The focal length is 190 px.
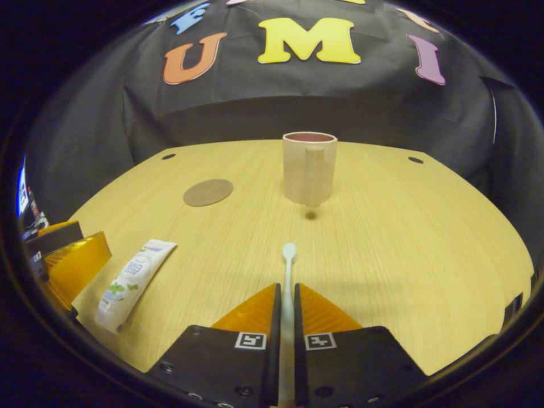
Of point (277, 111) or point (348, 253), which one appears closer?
point (348, 253)

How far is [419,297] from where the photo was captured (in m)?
0.109

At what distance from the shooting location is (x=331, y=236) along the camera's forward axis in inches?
7.89

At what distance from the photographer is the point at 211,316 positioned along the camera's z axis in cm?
12.2

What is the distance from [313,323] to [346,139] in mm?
620

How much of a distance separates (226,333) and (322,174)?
20.1cm

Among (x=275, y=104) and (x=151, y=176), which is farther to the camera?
(x=275, y=104)

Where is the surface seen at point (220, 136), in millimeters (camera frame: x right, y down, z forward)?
(-199, -287, 620)

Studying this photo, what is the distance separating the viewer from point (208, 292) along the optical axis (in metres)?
0.144

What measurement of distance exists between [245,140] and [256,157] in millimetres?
215

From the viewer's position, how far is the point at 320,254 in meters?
0.178

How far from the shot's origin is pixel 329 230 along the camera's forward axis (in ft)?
0.682

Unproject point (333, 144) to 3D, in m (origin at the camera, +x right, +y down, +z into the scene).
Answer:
(0.076, -0.086, 0.207)

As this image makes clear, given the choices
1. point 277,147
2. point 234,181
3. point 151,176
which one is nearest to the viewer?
point 234,181

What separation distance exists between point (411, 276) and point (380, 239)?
0.066 meters

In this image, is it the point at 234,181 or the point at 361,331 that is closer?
the point at 361,331

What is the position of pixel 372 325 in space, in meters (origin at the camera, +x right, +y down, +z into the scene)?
(0.081, 0.116, 0.101)

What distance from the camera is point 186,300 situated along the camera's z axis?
13.5 cm

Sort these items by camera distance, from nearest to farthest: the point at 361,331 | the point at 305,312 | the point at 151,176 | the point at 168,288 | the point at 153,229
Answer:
the point at 361,331
the point at 305,312
the point at 168,288
the point at 153,229
the point at 151,176

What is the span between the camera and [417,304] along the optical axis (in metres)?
0.103

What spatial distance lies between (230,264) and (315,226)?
0.114 meters

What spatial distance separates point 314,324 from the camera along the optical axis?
0.079 meters

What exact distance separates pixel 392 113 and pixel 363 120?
0.118 m
